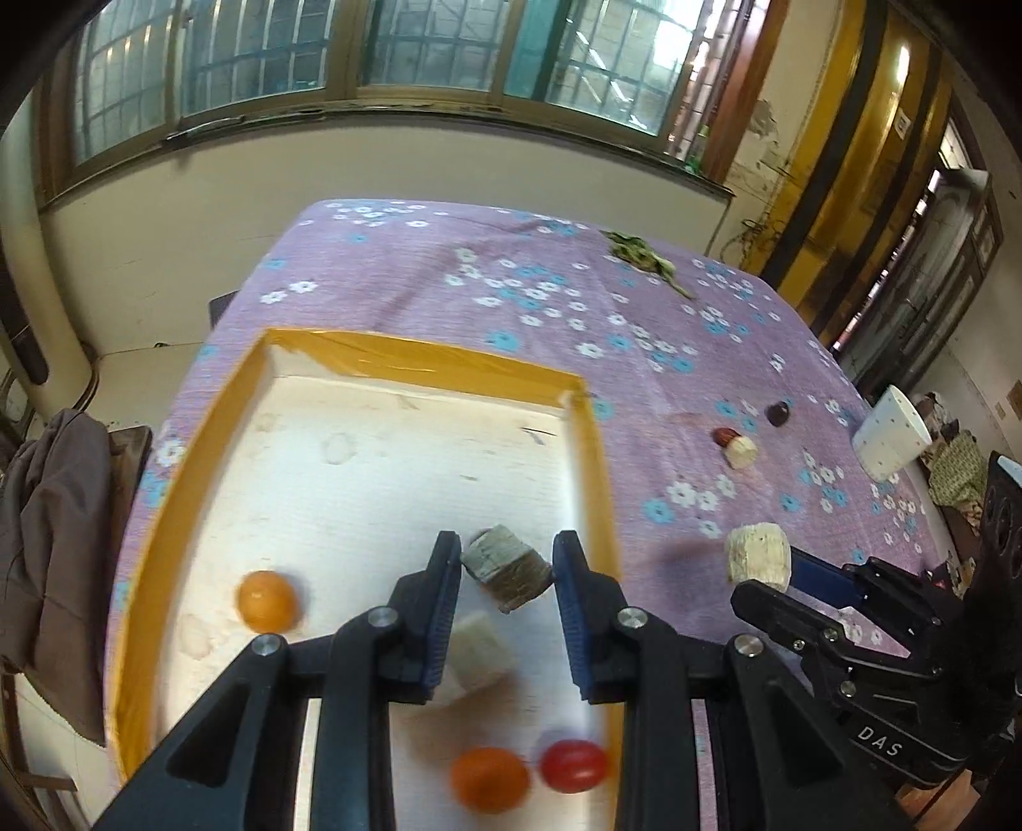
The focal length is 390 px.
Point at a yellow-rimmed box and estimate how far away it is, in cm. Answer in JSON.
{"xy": [422, 354], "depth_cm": 25.3}
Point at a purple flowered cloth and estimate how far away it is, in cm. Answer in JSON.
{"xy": [524, 300], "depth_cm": 38.8}
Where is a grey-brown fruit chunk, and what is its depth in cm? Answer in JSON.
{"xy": [506, 568], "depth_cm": 10.5}
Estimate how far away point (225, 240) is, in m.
0.936
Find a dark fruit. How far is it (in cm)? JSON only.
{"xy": [778, 413], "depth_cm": 34.4}
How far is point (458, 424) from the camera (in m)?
0.265
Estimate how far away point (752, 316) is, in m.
0.529
